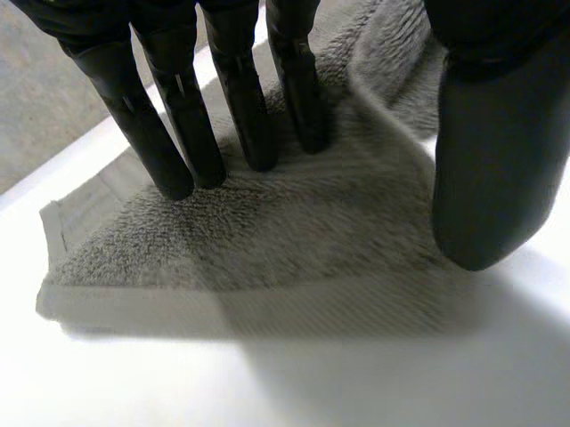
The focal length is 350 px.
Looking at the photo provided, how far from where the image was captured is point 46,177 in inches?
21.98

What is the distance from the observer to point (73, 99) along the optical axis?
0.60 meters

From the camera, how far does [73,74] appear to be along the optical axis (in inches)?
23.24

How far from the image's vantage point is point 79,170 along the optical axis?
514 mm

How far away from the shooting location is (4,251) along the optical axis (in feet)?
1.35

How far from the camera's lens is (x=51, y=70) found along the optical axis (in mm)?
575

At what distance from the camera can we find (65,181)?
0.51 m

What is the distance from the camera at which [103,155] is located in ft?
1.69
